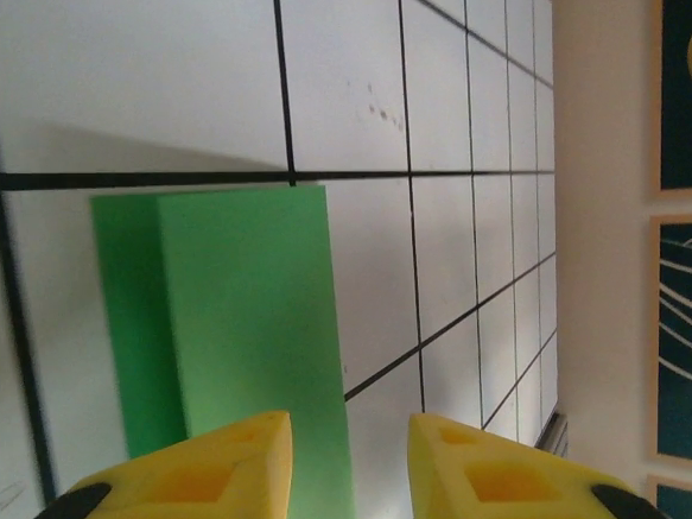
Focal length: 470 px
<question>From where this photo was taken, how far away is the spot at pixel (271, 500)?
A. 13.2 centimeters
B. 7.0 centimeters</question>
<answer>B</answer>
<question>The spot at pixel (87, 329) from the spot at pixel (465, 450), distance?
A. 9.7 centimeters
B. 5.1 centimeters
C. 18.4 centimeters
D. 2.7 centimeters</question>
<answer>A</answer>
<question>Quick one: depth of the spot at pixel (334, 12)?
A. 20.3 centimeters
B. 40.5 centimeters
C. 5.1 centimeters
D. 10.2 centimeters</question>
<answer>A</answer>
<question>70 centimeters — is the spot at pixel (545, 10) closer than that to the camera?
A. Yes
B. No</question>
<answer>A</answer>
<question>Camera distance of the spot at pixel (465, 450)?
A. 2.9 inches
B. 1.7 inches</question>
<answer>A</answer>
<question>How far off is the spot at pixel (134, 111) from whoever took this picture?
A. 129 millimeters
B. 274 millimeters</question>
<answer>A</answer>
